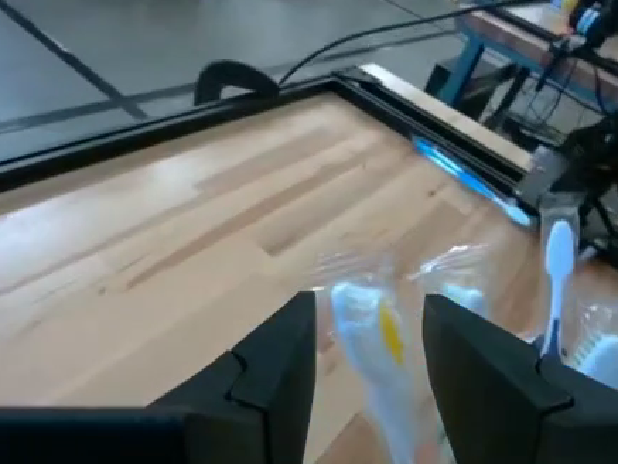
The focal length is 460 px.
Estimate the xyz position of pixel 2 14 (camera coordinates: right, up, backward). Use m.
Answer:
(-1.566, 1.110, -2.398)

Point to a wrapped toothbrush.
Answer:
(369,338)

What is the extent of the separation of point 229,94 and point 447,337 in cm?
54.4

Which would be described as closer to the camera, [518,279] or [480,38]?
[518,279]

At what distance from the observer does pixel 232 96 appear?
57.2 centimetres

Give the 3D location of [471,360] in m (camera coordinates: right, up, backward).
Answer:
(0.027, -0.021, -0.075)

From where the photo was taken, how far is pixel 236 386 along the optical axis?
0.06m

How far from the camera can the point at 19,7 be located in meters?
2.51

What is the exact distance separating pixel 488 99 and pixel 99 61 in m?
1.94

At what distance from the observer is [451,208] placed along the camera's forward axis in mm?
545

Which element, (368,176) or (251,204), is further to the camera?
(368,176)

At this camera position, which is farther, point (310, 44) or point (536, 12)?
point (310, 44)

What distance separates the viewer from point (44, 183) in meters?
0.40

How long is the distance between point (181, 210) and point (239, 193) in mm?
64

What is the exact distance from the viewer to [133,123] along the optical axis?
0.47 m

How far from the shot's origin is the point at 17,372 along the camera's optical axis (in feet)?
0.91

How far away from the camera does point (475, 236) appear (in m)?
0.51

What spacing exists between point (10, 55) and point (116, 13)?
863 millimetres
